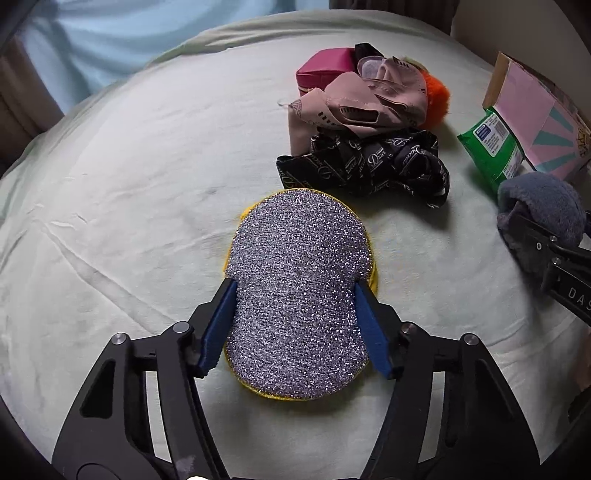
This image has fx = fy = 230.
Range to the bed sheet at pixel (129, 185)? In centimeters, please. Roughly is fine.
18 centimeters or so.
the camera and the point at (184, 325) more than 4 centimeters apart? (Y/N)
Y
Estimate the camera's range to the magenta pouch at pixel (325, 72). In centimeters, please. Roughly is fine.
Its depth is about 19 centimeters.
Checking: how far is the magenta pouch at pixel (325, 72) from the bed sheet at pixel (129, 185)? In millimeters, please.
Somewhere around 222 millimeters.
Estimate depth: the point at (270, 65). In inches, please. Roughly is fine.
Approximately 11 inches.
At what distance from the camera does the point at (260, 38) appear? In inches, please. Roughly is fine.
15 inches from the camera.
